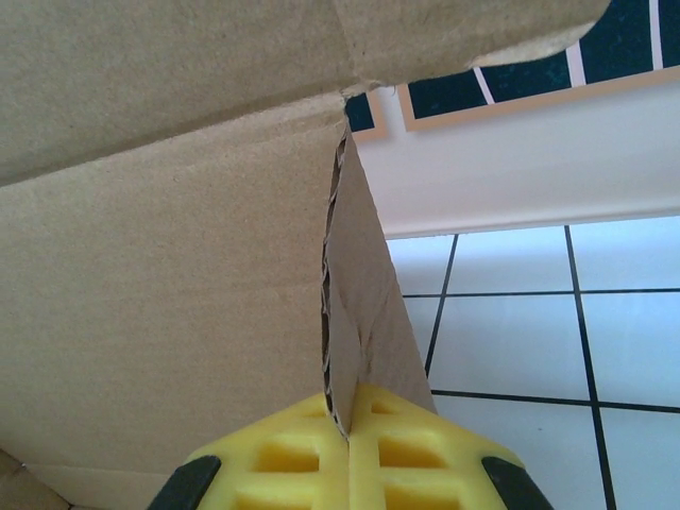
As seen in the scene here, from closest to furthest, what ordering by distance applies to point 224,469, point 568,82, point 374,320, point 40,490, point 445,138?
point 224,469 → point 374,320 → point 40,490 → point 568,82 → point 445,138

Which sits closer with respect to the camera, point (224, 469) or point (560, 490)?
point (224, 469)

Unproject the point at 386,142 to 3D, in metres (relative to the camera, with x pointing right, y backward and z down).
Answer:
(0.049, -0.439, -0.122)

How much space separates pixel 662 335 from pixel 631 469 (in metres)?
0.098

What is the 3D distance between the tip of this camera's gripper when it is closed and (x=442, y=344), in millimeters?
229

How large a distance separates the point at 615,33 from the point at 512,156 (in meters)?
0.120

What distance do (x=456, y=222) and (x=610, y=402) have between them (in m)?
0.257

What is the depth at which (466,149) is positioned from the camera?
41.3cm

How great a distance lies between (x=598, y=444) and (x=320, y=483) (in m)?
0.220

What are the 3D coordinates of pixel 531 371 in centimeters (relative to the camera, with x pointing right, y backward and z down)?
(12.2, -26.6, 7.1)

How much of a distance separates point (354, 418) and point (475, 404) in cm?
20.8

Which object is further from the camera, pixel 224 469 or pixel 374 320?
pixel 374 320

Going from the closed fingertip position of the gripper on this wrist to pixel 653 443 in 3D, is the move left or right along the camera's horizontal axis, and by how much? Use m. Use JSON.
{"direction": "right", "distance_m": 0.156}

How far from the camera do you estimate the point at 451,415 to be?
0.841 feet

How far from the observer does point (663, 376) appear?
236 mm

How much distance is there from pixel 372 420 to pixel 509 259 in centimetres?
32.6

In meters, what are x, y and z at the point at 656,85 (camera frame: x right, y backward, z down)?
(0.255, -0.335, -0.140)

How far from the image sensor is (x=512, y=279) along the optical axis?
0.344m

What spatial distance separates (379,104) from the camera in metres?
0.420

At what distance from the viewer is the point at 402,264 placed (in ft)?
1.354

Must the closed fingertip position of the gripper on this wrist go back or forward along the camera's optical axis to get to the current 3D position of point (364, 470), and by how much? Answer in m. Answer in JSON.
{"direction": "back", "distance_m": 0.033}

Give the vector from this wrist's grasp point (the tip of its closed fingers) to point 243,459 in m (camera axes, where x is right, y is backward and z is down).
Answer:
(-0.017, 0.029, -0.004)

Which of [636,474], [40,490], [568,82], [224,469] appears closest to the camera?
[224,469]

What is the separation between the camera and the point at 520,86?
36.9 centimetres

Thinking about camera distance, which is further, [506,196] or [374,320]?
[506,196]

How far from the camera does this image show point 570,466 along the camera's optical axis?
212 mm

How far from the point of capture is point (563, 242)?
363mm
